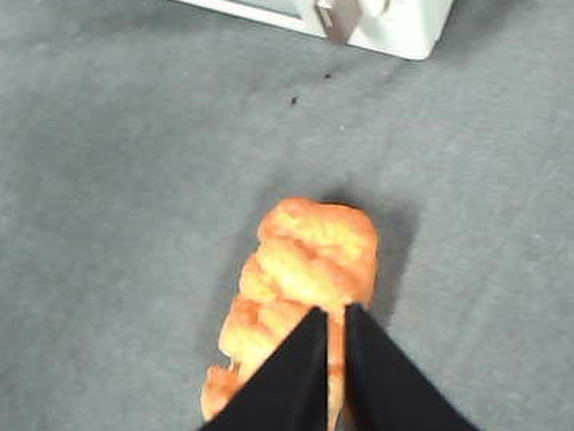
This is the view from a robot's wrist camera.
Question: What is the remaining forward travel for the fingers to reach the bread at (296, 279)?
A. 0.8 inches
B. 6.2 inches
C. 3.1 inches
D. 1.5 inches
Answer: B

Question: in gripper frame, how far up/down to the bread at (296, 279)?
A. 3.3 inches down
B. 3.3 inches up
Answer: A

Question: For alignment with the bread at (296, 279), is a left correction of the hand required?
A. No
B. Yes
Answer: B

